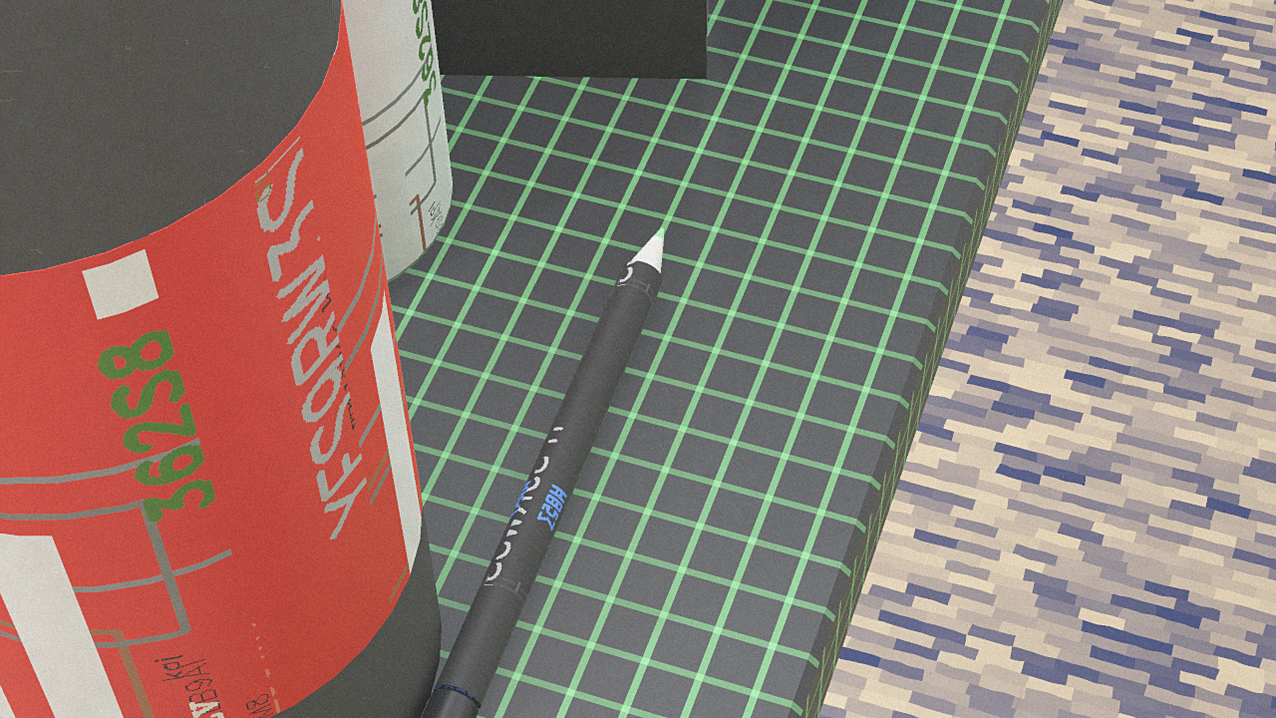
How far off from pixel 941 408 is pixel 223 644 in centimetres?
132.4

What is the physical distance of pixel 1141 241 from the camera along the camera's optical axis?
173.0cm

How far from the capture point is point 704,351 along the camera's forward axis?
457mm

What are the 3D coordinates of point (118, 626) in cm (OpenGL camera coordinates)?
(-7.7, -4.0, -32.7)

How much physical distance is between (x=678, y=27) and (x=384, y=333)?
18.1 cm

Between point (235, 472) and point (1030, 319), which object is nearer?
point (235, 472)

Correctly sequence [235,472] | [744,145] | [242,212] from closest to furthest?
[242,212] → [235,472] → [744,145]

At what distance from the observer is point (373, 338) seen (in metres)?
0.33

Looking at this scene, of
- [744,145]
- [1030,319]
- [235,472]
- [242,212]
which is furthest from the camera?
[1030,319]

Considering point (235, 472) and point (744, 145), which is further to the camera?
point (744, 145)

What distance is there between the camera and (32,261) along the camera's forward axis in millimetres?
266

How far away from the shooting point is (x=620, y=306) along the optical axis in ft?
1.49

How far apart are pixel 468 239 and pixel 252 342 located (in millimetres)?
184

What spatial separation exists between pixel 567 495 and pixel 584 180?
9.0 cm

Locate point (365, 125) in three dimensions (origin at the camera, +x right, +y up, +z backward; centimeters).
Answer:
(-5.3, 4.5, -42.9)

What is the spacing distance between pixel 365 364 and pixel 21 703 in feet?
0.27

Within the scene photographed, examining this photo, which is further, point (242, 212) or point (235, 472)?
point (235, 472)

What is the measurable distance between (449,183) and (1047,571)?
44.39 inches

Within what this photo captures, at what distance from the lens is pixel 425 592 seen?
0.39 meters

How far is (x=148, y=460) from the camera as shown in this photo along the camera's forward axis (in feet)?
0.98

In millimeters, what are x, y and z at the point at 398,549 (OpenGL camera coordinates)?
(-40, -32, -366)

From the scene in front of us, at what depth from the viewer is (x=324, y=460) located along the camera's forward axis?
0.33 meters

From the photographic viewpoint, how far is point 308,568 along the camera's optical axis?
33.8cm
